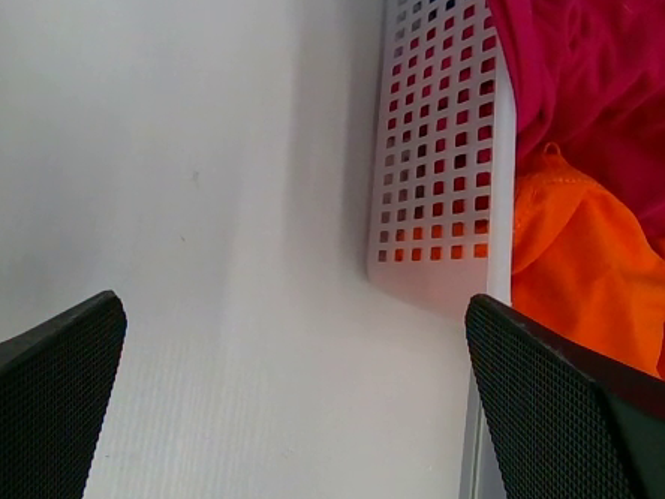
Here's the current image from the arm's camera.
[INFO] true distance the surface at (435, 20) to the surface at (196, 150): 141 millimeters
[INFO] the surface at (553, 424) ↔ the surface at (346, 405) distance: 231 millimeters
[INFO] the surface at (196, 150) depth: 260 millimeters
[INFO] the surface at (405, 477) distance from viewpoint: 359 millimeters
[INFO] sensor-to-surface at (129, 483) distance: 235 millimeters
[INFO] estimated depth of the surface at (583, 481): 92 millimeters
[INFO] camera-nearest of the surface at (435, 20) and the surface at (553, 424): The surface at (553, 424)
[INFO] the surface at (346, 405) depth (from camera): 324 millimeters
